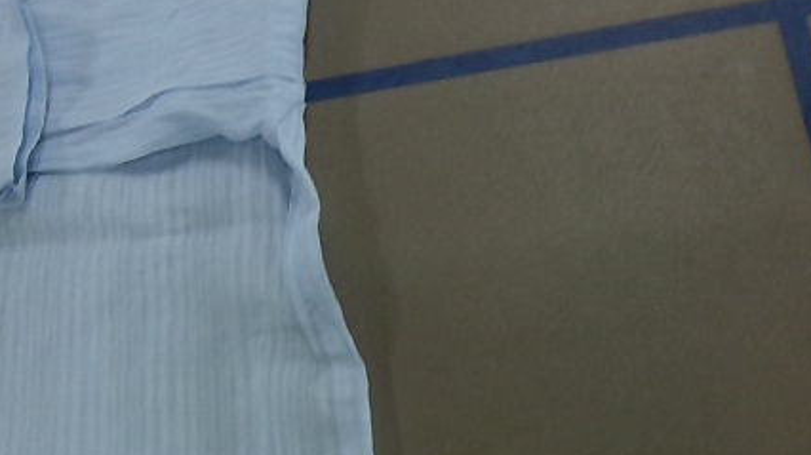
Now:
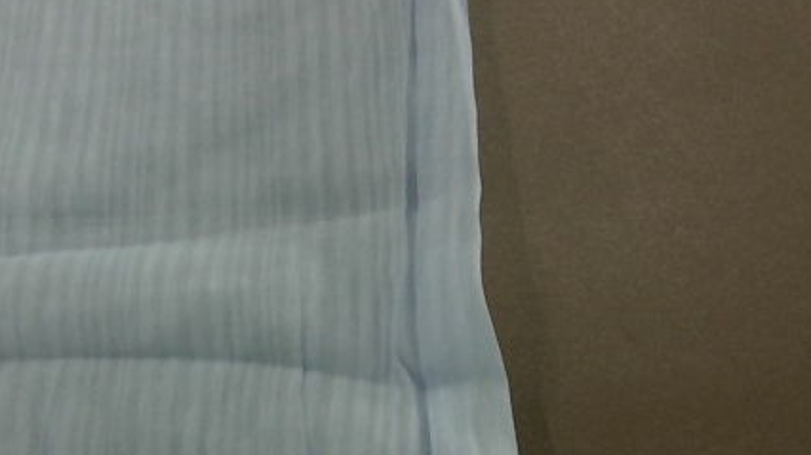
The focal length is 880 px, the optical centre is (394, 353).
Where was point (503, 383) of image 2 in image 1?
out of view
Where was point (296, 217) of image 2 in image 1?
out of view
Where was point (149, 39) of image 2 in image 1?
out of view
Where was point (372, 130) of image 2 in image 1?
out of view
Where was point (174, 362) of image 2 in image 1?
out of view
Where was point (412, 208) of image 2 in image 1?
out of view
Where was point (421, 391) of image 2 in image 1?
out of view
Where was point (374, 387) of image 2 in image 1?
out of view
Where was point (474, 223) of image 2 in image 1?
out of view
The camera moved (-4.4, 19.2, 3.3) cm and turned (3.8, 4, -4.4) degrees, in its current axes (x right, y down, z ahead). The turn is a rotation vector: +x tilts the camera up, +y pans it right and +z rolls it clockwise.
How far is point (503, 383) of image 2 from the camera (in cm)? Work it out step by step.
Match in image 1: out of view, so can't triangulate
Depth ≈ 18.5 cm
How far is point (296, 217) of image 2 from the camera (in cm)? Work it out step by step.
Match in image 1: out of view, so can't triangulate
Depth ≈ 20.7 cm
